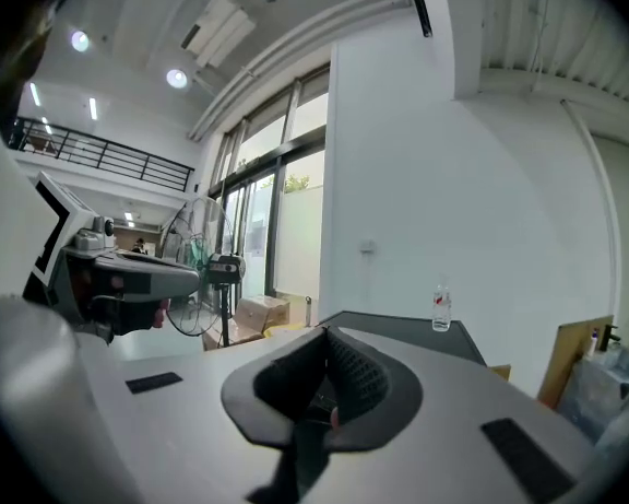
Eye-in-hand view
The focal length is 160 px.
Question: Which has the larger distance to the camera, the bottle at (440, 309) or the spot at pixel (247, 191)?
Answer: spot at pixel (247, 191)

Question: From where this photo was taken, how far away is the spot at pixel (436, 231) in meters? Number only.
Answer: 0.88

Question: Tell which is farther away: the spot at pixel (247, 230) or the spot at pixel (286, 244).
Answer: spot at pixel (247, 230)

Question: Please report the distance between the lens and the spot at pixel (265, 261). (Unit: meters) Number only.
Answer: 2.16

